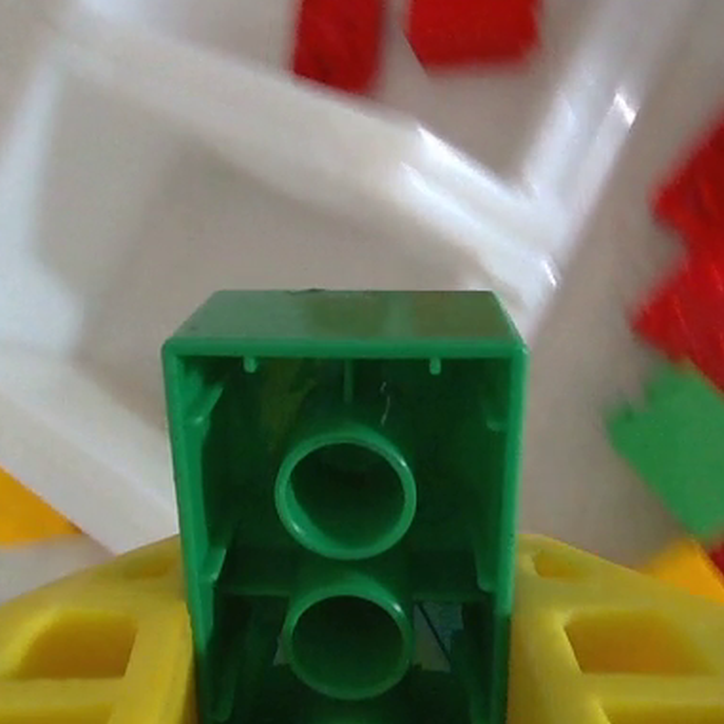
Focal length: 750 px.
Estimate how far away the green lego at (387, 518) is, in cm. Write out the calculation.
Actual size ≈ 3.0 cm
Edge pixels: (181, 518), (514, 518)
Size in the image = 514 - 181 = 333 px
Distance = focal length × actual size / size in the image = 750 × 3.0 / 333 = 6.8 cm
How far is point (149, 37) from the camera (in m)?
0.24
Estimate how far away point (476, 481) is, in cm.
7.4
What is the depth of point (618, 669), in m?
0.07
